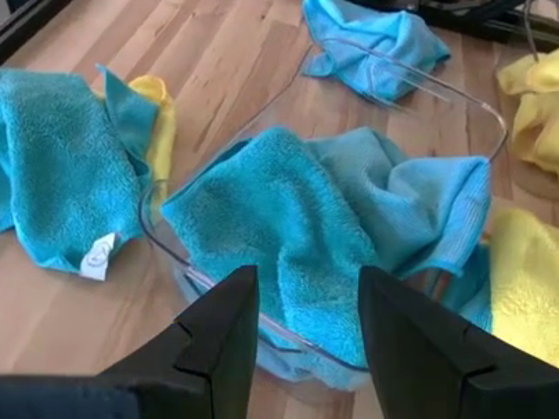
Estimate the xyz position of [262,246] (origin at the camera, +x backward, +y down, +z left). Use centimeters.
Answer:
(-27.3, 2.3, 1.1)

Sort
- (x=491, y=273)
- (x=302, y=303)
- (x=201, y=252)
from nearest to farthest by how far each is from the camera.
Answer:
1. (x=302, y=303)
2. (x=201, y=252)
3. (x=491, y=273)

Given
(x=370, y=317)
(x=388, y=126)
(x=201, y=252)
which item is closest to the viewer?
(x=370, y=317)

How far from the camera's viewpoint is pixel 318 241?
0.28 m

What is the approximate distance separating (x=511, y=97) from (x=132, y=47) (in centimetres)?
45.9

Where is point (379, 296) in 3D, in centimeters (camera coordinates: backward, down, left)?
(-8.9, 1.7, -2.0)

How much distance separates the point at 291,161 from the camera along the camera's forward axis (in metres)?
0.29

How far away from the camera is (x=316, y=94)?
0.50 meters

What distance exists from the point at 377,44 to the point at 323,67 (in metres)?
0.07

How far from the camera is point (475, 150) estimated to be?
0.48 meters

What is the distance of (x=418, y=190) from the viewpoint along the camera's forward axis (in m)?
0.32

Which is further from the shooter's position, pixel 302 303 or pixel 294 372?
pixel 294 372

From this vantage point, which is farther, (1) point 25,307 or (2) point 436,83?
(2) point 436,83

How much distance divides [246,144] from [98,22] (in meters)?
0.34

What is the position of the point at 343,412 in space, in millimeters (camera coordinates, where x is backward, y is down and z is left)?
(-297, 135, -43)

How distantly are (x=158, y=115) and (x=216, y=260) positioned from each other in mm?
189

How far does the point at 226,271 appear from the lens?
0.892 ft

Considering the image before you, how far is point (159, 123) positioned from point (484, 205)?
0.28m

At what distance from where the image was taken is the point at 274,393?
0.30 meters

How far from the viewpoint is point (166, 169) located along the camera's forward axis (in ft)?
1.27

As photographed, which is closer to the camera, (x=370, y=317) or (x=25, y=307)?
(x=370, y=317)

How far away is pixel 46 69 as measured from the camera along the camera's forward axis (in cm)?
46.3

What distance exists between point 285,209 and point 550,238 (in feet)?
0.65
